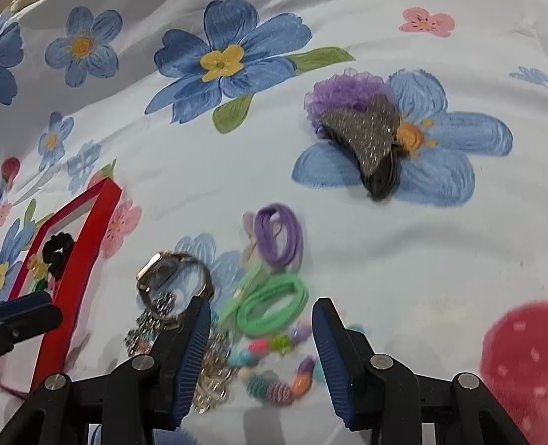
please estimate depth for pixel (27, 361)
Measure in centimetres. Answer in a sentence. The camera sees pixel (27, 361) at a depth of 25.1 cm.
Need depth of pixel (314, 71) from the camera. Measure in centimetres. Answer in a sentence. From the lens, pixel (314, 71) is about 33.2 cm away.
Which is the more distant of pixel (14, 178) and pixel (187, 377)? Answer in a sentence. Out of pixel (14, 178) and pixel (187, 377), the one further from the camera is pixel (14, 178).
